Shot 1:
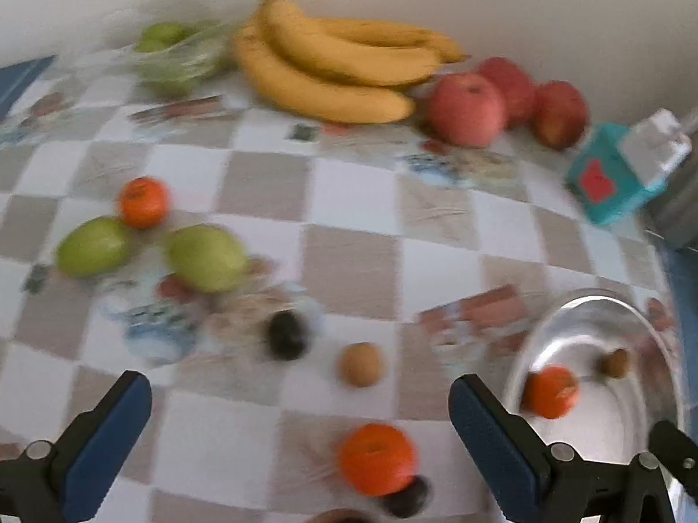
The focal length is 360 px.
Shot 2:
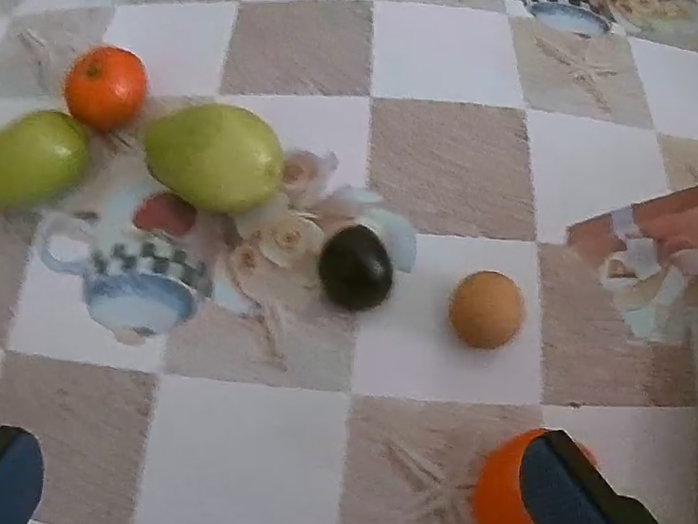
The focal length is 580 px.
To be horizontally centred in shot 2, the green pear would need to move right.
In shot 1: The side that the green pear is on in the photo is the left.
